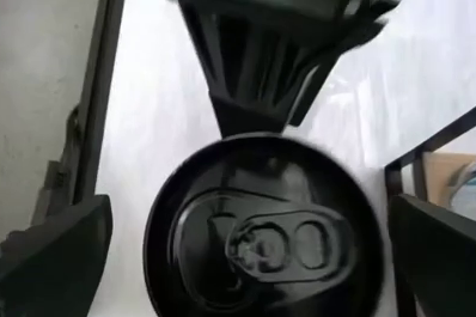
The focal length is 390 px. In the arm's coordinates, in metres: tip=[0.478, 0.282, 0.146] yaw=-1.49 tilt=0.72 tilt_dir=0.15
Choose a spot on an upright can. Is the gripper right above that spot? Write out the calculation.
Upright can: at (266, 242)
Where the gripper would land: (251, 219)
Gap right in the image ≈ 0.002 m
Gap up in the image ≈ -0.008 m
Image right, in the arm's axes = (cos(yaw), sin(yaw)) = (cos(-1.49), sin(-1.49)) = (0.081, -0.997)
Image up, in the arm's axes = (-sin(yaw), cos(yaw)) = (0.997, 0.081)
Move = gap right × image right + gap up × image up = 0.002 × (0.081, -0.997) + (-0.008) × (0.997, 0.081) = (-0.008, -0.003) m
Goal = tip + move = (0.478, 0.282) + (-0.008, -0.003) = (0.470, 0.279) m
Distance to move = √((-0.008)² + (-0.003)²) = 0.009 m
Lined up (within 0.02 m)? 0.009 < 0.02, so yes
